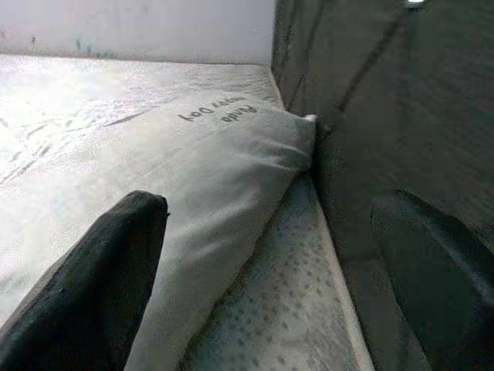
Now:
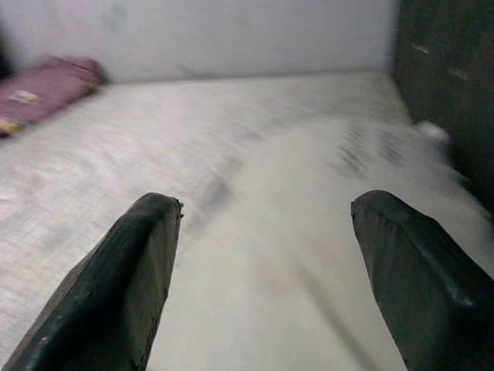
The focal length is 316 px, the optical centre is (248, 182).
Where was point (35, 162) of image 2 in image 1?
out of view
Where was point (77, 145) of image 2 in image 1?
out of view
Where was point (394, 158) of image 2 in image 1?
[257, 110]
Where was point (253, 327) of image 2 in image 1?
[160, 186]
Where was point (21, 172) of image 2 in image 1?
out of view
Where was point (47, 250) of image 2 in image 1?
out of view
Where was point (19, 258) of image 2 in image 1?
out of view
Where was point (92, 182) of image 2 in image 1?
out of view
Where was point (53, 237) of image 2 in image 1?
out of view
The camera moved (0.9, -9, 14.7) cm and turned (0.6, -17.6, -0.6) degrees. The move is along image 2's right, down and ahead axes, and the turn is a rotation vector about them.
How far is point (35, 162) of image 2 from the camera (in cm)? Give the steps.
Match in image 1: out of view, so can't triangulate
Depth by eye ≈ 86.7 cm
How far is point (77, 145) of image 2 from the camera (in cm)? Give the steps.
Match in image 1: out of view, so can't triangulate
Depth by eye ≈ 93.2 cm
